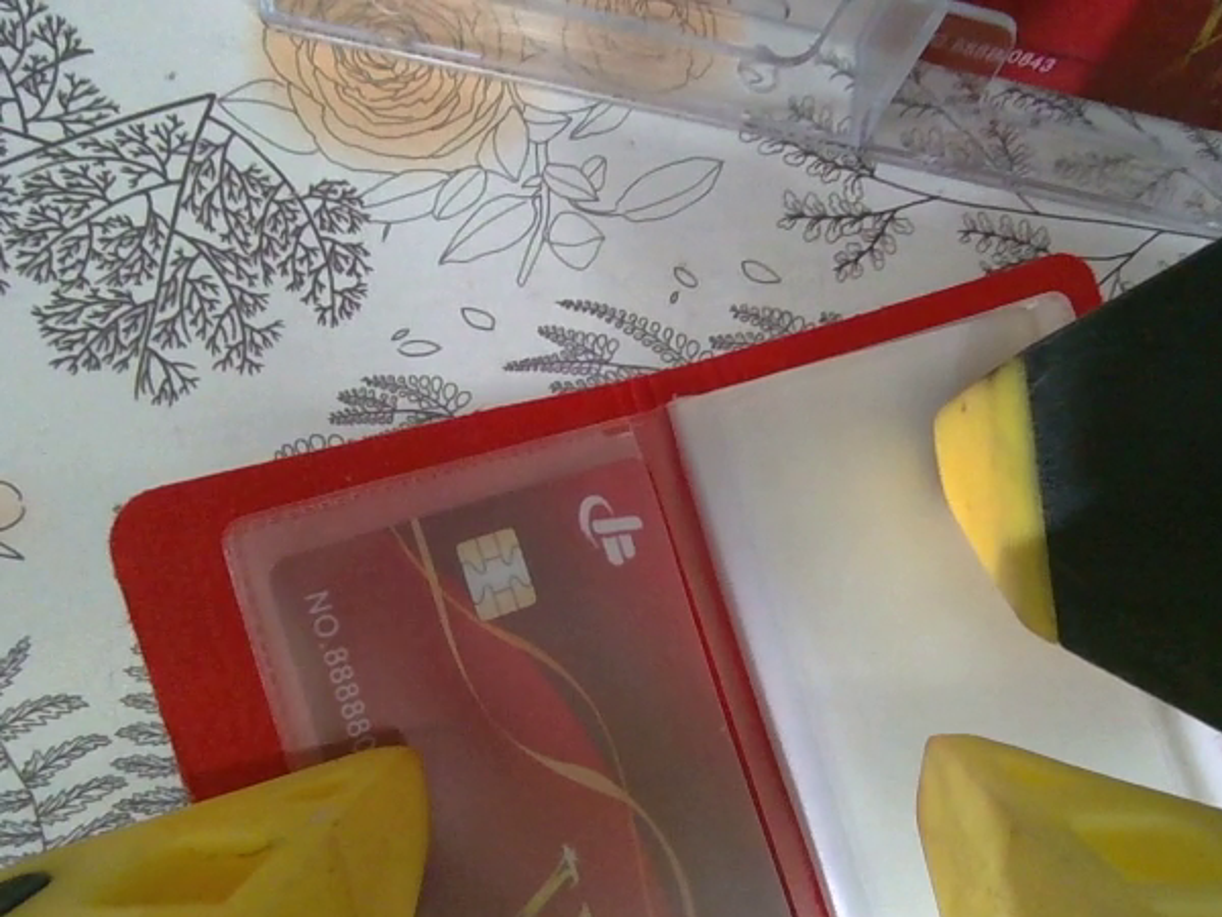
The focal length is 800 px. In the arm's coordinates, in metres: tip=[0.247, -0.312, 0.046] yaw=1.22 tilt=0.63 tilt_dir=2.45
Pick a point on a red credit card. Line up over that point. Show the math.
Red credit card: pixel (510, 632)
Spot straight below the gripper: (644, 754)
Error right in the picture ≈ -0.019 m
Error up in the picture ≈ 0.017 m
Picture right, in the arm's axes = (cos(yaw), sin(yaw)) = (cos(1.22), sin(1.22)) = (0.344, 0.939)
Picture up, in the arm's axes = (-sin(yaw), cos(yaw)) = (-0.939, 0.344)
Move = error right * picture right + error up * picture up = -0.019 * (0.344, 0.939) + 0.017 * (-0.939, 0.344) = (-0.022, -0.012) m
New position = tip + move = (0.247, -0.312) + (-0.022, -0.012) = (0.225, -0.324) m
Length of the move = sqrt((-0.022)^2 + (-0.012)^2) = 0.025 m
Already lined up (within 0.02 m)? 0.025 >= 0.02, so no
